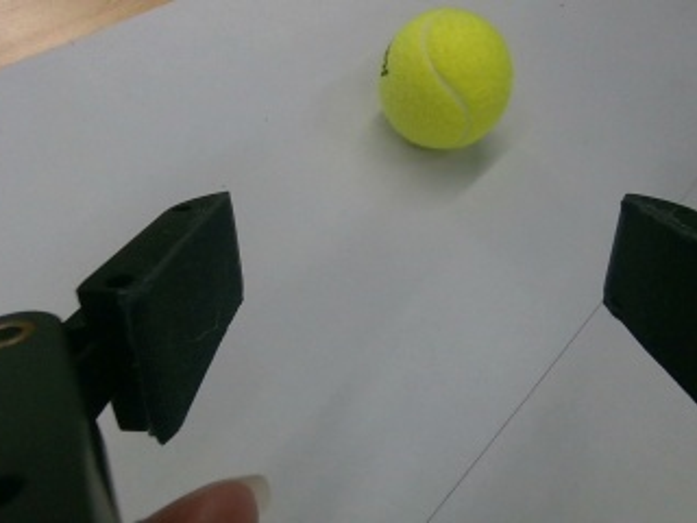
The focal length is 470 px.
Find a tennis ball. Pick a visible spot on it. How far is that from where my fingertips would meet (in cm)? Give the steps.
Where the fingertips would meet: pixel (415, 241), depth ≈ 10.8 cm
Tennis ball: pixel (447, 68), depth ≈ 21.0 cm
Ahead = object depth − fingertip depth = 21.0 − 10.8 = 10.2 cm
Right of the fingertips ≈ 1.9 cm
Down from the fingertips ≈ -8.1 cm
Total distance = √(ahead² + right² + down²) = √(10.2² + 1.9² + (-8.1)²) = 13.2 cm
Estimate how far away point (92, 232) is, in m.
0.21
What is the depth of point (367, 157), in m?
0.25
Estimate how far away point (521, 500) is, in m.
0.18
